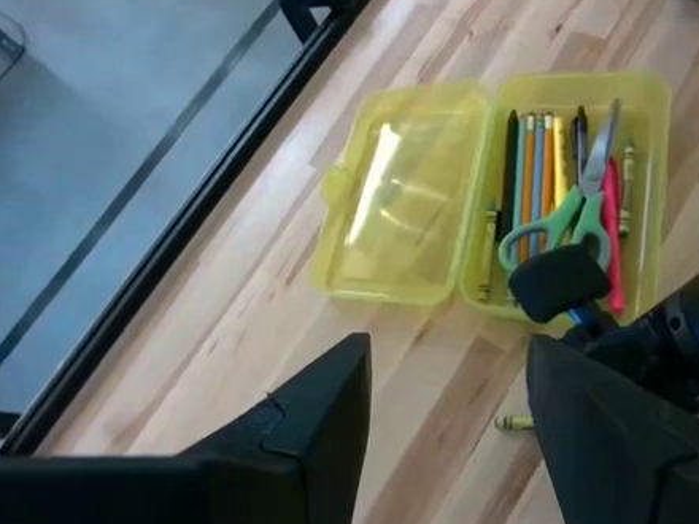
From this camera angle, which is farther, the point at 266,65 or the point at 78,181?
the point at 78,181

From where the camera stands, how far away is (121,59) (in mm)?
2384

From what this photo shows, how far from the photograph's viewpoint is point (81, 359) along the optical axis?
0.54m

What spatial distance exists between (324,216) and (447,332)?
17.3 cm

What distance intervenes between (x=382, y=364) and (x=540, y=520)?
0.539 ft

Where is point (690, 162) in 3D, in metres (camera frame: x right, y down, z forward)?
(0.271, -0.080, 0.380)

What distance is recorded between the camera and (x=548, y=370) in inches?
3.45

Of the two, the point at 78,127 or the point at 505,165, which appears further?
the point at 78,127

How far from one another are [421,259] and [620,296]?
0.538ft

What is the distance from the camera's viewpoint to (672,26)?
0.43m

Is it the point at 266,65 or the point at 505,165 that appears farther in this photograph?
the point at 266,65

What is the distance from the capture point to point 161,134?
6.870ft

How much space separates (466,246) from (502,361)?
98mm

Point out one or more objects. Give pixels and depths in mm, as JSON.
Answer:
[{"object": "supply box", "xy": [421, 197], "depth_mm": 469}]

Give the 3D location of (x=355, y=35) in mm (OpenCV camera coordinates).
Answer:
(8, -256, 588)

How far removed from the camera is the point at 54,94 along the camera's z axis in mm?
2480

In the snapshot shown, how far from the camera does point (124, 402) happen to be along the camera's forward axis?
1.694 feet

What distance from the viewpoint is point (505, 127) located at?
46.0cm
